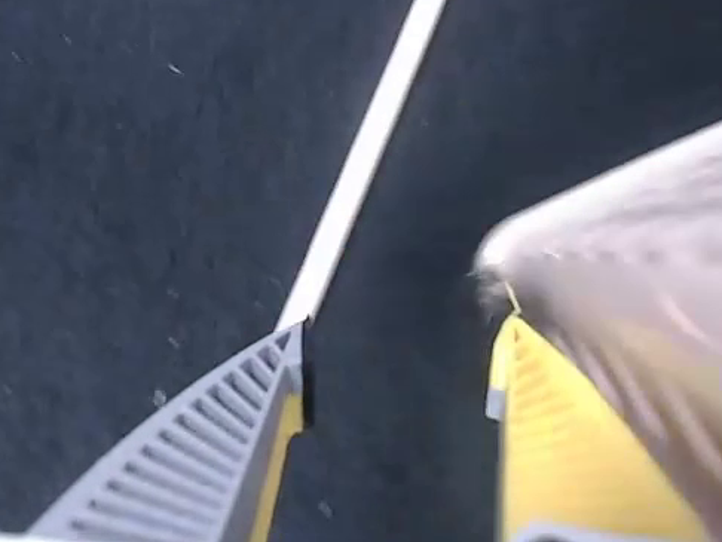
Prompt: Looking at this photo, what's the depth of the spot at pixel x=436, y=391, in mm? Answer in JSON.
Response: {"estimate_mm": 179}

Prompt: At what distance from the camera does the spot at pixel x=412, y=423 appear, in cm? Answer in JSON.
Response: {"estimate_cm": 17.9}

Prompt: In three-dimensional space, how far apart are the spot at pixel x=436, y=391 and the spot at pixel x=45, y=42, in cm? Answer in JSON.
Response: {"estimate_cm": 13.3}

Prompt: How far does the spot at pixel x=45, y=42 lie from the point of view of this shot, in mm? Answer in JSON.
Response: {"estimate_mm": 165}

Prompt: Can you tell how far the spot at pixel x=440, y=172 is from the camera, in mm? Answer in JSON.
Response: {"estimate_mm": 174}

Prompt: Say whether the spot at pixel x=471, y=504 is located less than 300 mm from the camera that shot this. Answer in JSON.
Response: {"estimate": true}

